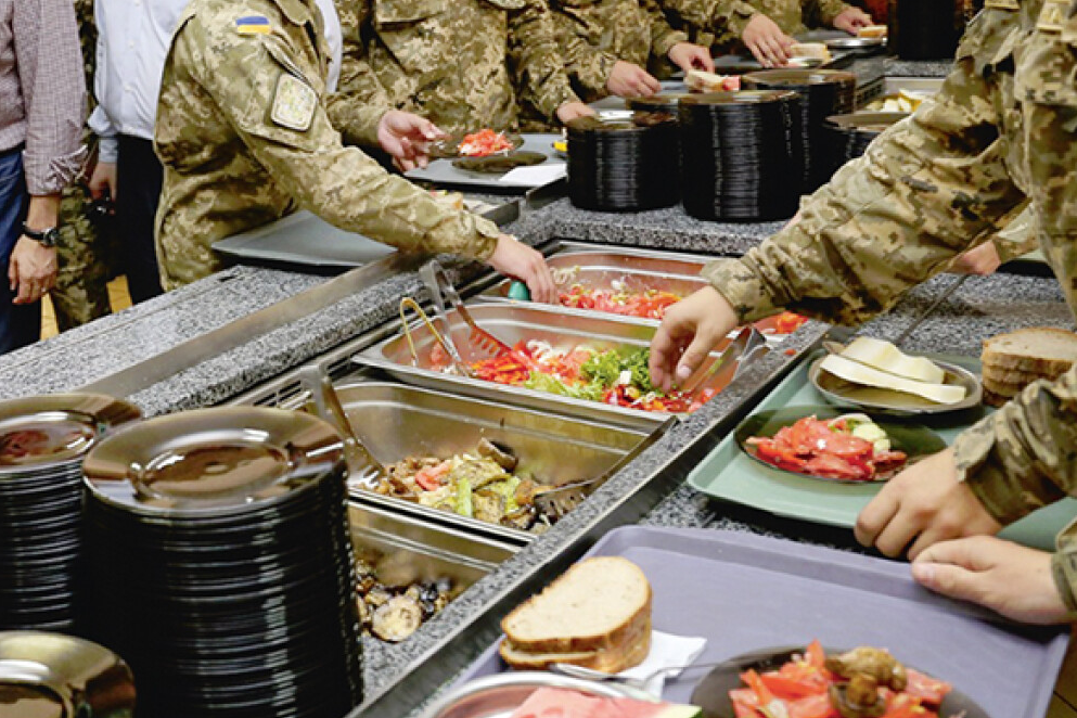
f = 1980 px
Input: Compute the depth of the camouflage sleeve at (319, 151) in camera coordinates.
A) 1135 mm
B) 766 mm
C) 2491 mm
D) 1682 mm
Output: C
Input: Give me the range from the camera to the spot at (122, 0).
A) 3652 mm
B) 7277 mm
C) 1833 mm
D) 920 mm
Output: A
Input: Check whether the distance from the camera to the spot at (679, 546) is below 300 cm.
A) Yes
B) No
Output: A
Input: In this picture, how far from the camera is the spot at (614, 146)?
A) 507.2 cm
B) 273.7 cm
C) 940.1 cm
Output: B
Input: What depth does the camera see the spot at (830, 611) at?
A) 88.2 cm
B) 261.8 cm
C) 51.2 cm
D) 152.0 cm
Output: D
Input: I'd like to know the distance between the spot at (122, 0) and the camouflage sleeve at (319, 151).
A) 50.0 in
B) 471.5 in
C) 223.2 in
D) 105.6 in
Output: A
